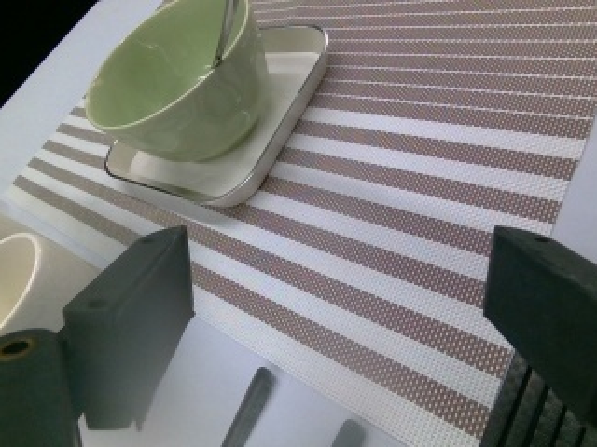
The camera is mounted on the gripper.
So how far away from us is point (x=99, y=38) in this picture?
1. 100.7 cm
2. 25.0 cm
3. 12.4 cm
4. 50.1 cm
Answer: 4
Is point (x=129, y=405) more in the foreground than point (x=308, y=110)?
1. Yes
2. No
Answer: 1
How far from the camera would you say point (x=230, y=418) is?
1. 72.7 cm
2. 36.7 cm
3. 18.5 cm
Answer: 3
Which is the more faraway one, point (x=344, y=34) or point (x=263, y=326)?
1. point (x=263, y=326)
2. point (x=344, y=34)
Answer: 2
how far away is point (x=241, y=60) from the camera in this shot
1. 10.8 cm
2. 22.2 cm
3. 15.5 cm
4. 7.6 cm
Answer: 2
